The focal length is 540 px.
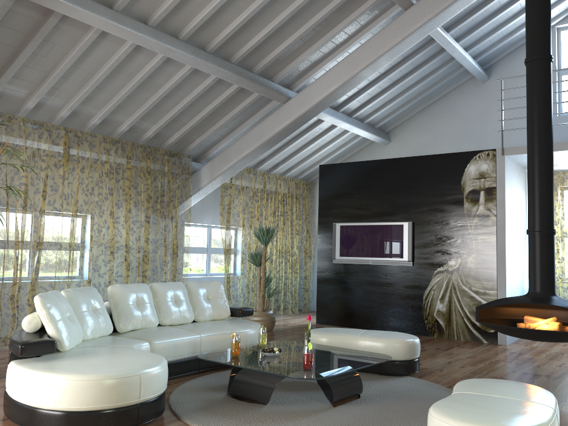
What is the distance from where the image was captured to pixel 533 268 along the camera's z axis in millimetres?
4879

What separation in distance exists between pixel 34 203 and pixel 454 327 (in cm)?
768

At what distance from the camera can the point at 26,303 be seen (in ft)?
31.8

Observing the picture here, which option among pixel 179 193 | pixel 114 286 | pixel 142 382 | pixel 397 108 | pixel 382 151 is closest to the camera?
pixel 142 382

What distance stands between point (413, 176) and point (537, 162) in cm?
303

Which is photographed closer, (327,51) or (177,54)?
(177,54)

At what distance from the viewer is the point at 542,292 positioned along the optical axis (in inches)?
189

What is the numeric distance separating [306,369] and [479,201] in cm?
456

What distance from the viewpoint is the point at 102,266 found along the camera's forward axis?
10988 mm

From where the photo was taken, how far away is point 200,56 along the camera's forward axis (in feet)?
19.8

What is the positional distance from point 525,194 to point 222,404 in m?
6.12

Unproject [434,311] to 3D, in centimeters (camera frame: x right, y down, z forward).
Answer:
(213, 139, 758)

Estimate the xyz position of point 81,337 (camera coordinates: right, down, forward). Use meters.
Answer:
(-1.54, 0.94, 4.10)

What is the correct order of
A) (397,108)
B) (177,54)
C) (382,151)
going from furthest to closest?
(382,151)
(397,108)
(177,54)

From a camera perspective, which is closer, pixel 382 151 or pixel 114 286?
pixel 114 286

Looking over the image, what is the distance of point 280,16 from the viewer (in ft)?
20.2

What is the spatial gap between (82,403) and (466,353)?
4615 millimetres

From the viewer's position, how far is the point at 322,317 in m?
8.66

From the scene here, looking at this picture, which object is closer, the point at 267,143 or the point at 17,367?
the point at 17,367

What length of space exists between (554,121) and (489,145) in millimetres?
1026

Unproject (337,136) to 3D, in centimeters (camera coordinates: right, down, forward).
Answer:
(96, -137, 961)

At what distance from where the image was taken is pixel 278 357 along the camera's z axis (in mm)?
4192

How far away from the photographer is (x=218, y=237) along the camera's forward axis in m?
10.1
